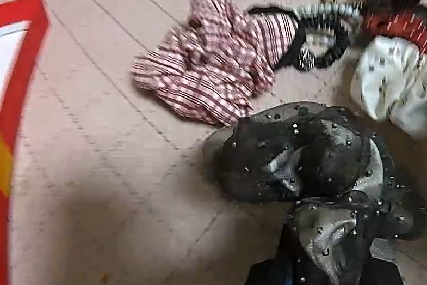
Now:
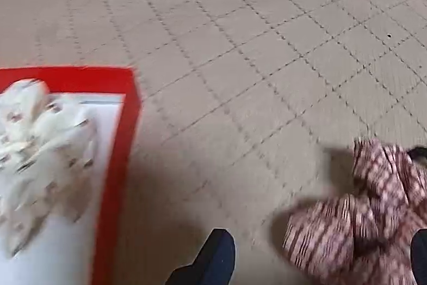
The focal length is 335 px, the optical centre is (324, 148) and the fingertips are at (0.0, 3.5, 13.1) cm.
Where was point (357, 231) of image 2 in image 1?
[183, 49]
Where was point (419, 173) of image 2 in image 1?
[240, 11]
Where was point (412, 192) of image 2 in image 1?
[235, 24]
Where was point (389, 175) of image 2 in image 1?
[212, 12]
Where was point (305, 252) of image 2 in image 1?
[147, 71]
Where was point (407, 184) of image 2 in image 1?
[232, 19]
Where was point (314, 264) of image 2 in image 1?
[153, 79]
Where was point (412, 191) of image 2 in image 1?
[235, 23]
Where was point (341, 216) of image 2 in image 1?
[171, 41]
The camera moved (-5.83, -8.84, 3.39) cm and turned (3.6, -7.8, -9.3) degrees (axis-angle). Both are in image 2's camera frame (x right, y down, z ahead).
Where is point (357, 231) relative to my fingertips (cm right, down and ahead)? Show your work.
Match in image 1: (183, 49)
Lens distortion: too large to triangulate
Depth ~ 14.2 cm
Right of the camera = (x - centre x) * depth / focal length = (357 - 324) * 14.2 / 335 = 1.4 cm
Down from the camera = (y - centre y) * depth / focal length = (231 - 148) * 14.2 / 335 = 3.5 cm
From the fingertips = (right, down, depth) - fingertips = (1.4, 3.5, 14.2) - (0.0, 3.5, 13.1) = (1.4, 0.0, 1.1) cm
If I closed now, would that point be between the fingertips? maybe
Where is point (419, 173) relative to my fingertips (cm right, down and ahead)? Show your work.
Match in image 1: (240, 11)
Lens distortion: too large to triangulate
Depth ~ 16.1 cm
Right of the camera = (x - centre x) * depth / focal length = (419 - 324) * 16.1 / 335 = 4.6 cm
Down from the camera = (y - centre y) * depth / focal length = (173 - 148) * 16.1 / 335 = 1.2 cm
From the fingertips = (right, down, depth) - fingertips = (4.6, 1.2, 16.1) - (0.0, 3.5, 13.1) = (4.6, -2.3, 3.0) cm
If I closed now, would that point be between the fingertips? no
